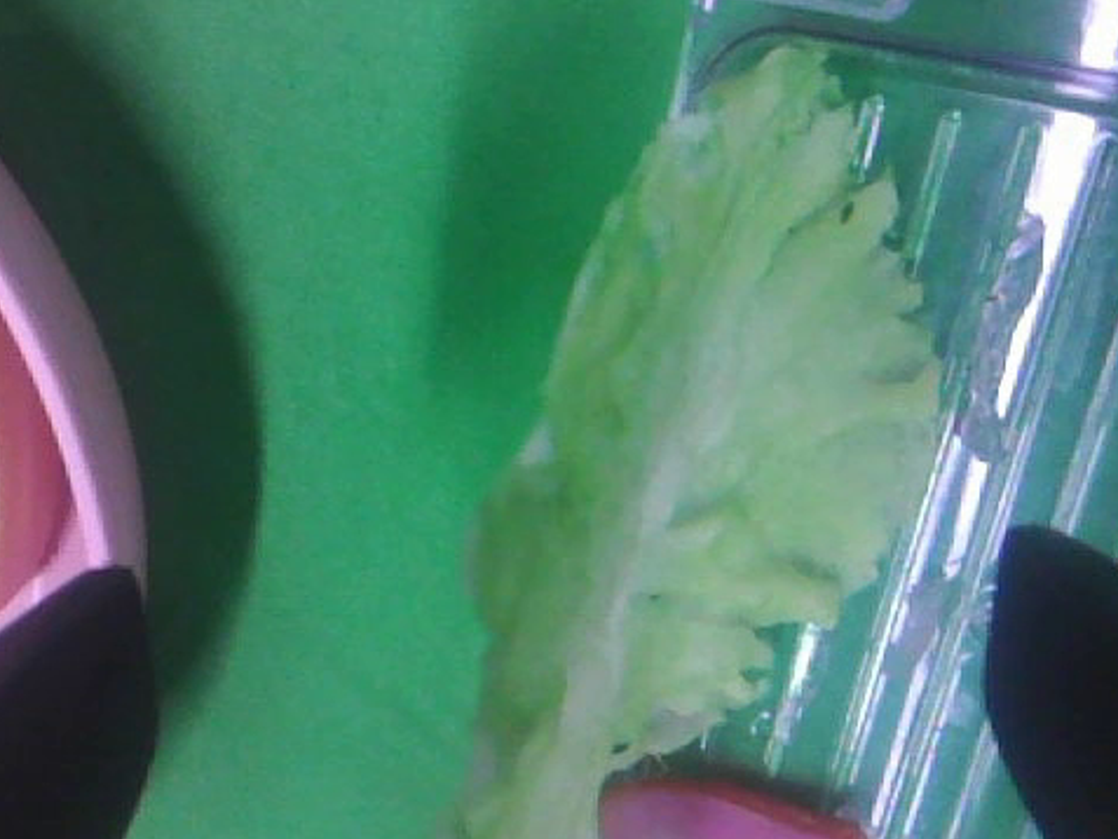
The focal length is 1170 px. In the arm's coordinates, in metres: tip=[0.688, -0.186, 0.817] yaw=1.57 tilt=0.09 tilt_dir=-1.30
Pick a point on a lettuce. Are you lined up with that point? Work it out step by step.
Lettuce: pixel (718, 474)
Where the gripper would land: (550, 633)
Offset right in the picture ≈ 0.021 m
Offset up in the picture ≈ -0.008 m, after correcting for the viewing angle (in raw pixels, the point is above the landing spot)
Picture right, in the arm's axes = (cos(yaw), sin(yaw)) = (cos(1.57), sin(1.57)) = (0.001, 1.000)
Picture up, in the arm's axes = (-sin(yaw), cos(yaw)) = (-1.000, 0.001)
Move = offset right * picture right + offset up * picture up = 0.021 * (0.001, 1.000) + (-0.008) * (-1.000, 0.001) = (0.008, 0.021) m
New position = tip + move = (0.688, -0.186) + (0.008, 0.021) = (0.696, -0.165) m
Distance to move = sqrt(0.008^2 + 0.021^2) = 0.022 m
Lined up (within 0.02 m)? 0.022 >= 0.02, so no
